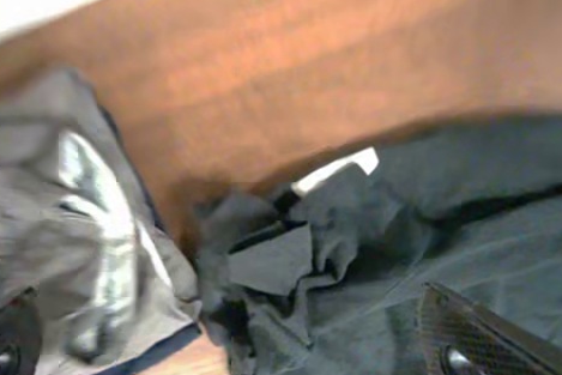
Prompt: What's the remaining forward stroke to the white label at 334,170? I need it in centimeters.
Response: 24.9 centimeters

Prompt: how far sideways is the white label at 334,170 from the tool tip
I need it in centimeters.
Response: 9.4 centimeters to the right

